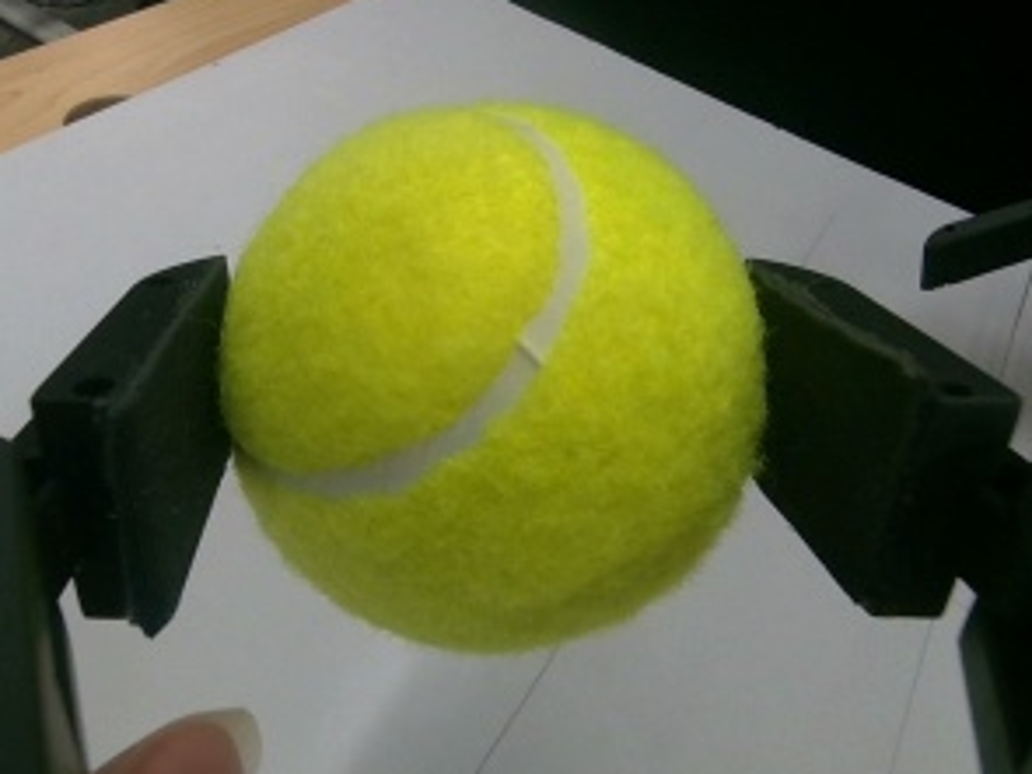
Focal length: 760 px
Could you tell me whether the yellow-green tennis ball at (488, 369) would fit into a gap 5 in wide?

Yep.

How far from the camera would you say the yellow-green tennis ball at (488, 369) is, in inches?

3.1 in.

